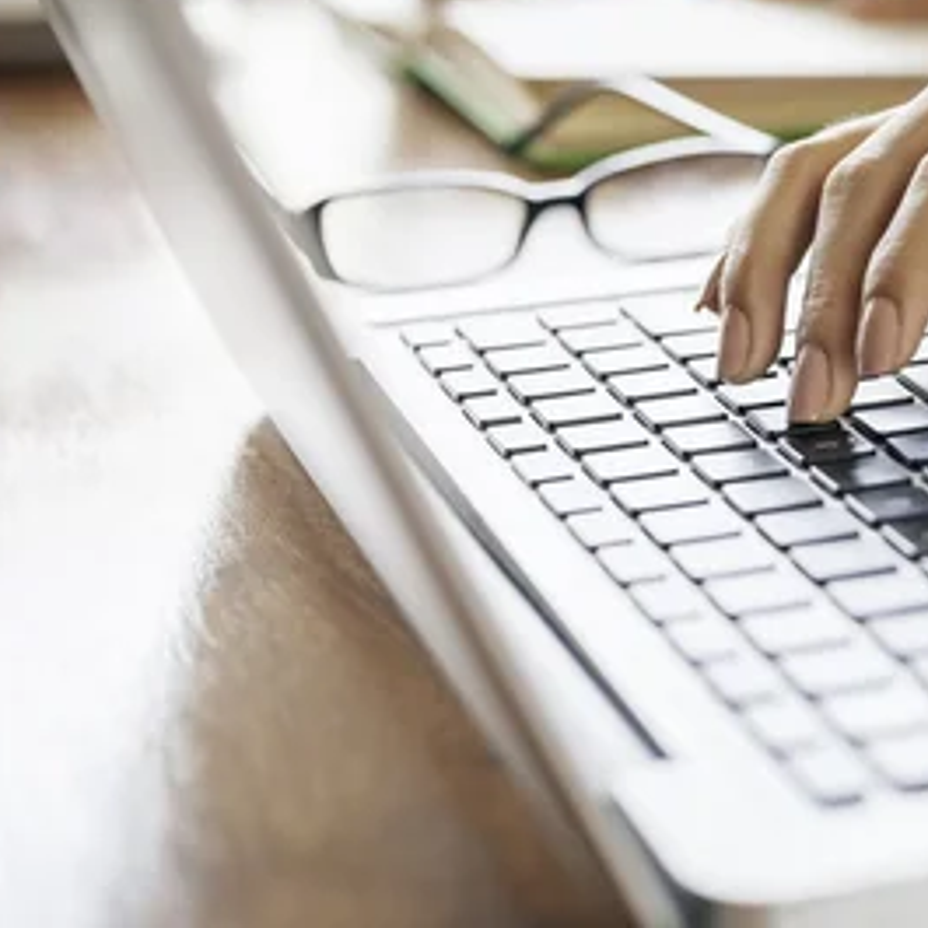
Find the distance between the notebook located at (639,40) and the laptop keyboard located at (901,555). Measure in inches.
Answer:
17.1
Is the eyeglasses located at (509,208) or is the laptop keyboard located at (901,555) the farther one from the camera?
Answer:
eyeglasses
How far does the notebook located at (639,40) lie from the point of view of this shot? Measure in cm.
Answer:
112.7
